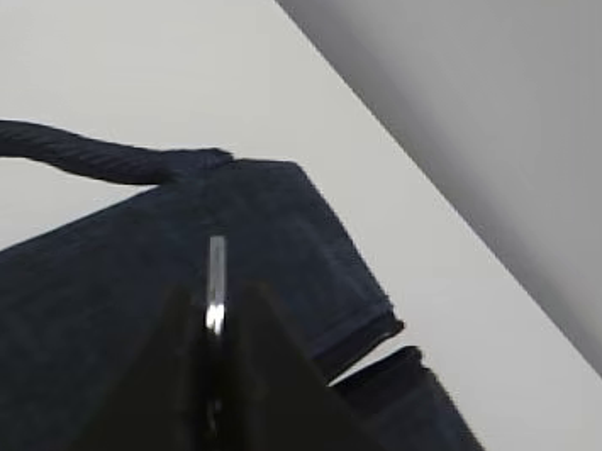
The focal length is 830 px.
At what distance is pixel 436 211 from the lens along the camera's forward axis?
1.658ft

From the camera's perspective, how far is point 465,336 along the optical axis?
454mm

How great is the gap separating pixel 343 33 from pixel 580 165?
20.6 centimetres

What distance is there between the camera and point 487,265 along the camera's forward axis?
19.29 inches

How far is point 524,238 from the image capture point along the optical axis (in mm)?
568

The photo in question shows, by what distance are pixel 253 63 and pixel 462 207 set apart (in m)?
0.184

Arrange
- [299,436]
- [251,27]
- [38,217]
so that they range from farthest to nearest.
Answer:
[251,27]
[38,217]
[299,436]

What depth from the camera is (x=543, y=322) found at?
47.8 cm

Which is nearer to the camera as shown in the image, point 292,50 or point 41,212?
point 41,212

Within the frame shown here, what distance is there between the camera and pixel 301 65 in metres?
0.543

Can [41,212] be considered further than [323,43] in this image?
No

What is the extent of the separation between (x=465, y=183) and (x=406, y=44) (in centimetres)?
10.5

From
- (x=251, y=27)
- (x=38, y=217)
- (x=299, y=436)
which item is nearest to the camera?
(x=299, y=436)

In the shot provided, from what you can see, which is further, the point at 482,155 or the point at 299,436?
the point at 482,155

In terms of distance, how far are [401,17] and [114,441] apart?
0.535 m

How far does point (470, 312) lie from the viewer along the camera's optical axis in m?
0.464

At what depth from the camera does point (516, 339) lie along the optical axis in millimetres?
465

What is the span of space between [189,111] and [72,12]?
0.326 feet

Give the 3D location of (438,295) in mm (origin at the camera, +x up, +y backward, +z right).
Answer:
(-38, -464, 74)

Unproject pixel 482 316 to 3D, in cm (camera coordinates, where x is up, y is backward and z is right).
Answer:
(-4.8, -46.6, 9.7)

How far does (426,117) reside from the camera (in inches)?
23.48

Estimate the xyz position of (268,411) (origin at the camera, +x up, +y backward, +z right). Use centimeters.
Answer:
(-1.9, -8.6, -0.3)

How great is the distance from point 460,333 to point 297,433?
0.383 metres
